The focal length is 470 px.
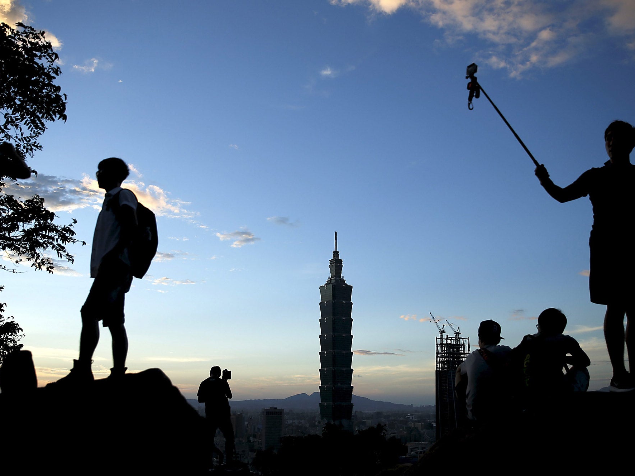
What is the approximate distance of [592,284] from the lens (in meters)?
4.57

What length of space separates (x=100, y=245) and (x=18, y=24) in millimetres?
9144

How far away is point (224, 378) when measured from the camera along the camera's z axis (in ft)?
31.7

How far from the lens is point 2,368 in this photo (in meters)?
4.38

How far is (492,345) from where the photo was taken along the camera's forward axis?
5006mm

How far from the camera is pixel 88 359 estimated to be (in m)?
4.63

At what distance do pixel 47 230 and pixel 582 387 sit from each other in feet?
39.2

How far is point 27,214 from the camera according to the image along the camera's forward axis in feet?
38.4

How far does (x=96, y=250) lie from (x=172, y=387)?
1630 mm

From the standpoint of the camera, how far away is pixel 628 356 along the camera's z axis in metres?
4.38

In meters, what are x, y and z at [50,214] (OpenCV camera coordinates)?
(-6.71, -0.59, 11.97)

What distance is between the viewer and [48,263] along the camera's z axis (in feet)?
38.8

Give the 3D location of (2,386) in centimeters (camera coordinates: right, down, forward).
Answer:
(-287, 135, 431)

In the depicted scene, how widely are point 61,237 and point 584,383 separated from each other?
38.8 feet

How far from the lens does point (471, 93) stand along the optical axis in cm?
579

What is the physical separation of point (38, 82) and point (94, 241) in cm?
863

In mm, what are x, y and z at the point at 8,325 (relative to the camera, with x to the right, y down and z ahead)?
(-7712, 2184, 11836)

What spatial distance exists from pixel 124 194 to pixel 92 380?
6.13ft
